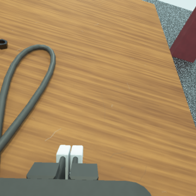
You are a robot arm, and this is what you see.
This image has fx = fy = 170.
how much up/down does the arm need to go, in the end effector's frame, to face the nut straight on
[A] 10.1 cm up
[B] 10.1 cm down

A

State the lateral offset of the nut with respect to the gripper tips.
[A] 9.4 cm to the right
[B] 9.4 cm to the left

B

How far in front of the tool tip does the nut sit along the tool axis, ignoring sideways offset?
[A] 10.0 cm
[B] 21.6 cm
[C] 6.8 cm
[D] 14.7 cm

A

